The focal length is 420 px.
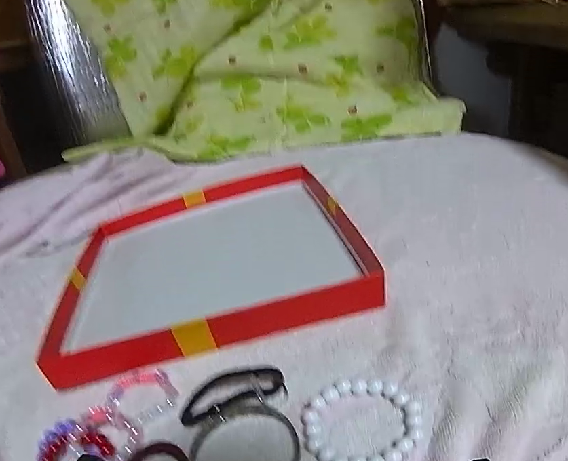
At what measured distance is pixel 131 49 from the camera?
909 mm

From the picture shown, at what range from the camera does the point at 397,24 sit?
860 millimetres

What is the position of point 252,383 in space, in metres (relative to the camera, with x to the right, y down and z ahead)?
(-0.020, 0.093, 0.242)

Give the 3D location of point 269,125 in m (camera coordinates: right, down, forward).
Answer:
(-0.027, -0.210, 0.813)

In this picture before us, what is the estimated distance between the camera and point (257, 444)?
0.666ft

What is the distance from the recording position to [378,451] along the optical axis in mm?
185

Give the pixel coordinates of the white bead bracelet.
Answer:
(363,426)

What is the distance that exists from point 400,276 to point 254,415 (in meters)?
0.17

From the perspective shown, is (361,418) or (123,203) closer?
(361,418)

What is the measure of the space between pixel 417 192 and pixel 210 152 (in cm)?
42.8

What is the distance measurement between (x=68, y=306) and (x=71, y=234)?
305 mm

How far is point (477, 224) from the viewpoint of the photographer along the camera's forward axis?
385mm

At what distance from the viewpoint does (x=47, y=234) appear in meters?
0.61

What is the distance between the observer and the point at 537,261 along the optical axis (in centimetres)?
31.7

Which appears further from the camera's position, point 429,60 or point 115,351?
point 429,60

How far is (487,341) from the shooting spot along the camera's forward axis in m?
0.24

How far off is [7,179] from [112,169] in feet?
1.46

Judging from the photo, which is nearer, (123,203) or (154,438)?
(154,438)
